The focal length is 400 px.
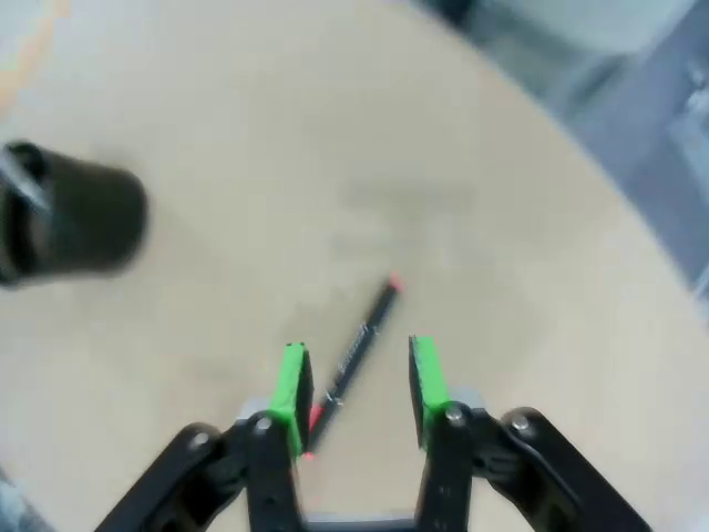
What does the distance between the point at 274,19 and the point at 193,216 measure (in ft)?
0.492

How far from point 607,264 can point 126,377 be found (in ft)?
1.156

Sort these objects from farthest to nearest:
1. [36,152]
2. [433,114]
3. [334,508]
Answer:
[334,508]
[433,114]
[36,152]

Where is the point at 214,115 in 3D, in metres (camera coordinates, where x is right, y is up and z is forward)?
(-0.095, 0.107, 0.243)

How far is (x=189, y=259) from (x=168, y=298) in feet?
0.101

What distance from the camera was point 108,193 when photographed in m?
0.206

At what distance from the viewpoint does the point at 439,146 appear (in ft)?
0.790

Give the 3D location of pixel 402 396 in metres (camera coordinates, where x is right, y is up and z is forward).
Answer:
(0.030, -0.077, 0.251)

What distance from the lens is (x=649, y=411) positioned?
0.250 meters

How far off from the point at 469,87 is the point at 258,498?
25.5cm

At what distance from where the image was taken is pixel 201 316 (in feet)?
0.823

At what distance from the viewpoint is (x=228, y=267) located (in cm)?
24.8

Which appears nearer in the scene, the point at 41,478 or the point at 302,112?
the point at 302,112

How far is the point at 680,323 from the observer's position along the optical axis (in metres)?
0.243

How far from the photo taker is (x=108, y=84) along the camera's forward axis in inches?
9.60

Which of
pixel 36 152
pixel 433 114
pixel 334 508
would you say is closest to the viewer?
pixel 36 152

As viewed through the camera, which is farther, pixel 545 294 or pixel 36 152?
pixel 545 294

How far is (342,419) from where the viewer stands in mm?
254

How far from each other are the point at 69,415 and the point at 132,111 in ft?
0.813

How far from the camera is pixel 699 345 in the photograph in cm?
24.4

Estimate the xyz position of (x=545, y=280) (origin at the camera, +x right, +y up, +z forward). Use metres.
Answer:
(0.124, -0.003, 0.244)

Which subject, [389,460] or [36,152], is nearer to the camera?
[36,152]

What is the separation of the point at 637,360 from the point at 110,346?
0.392 metres
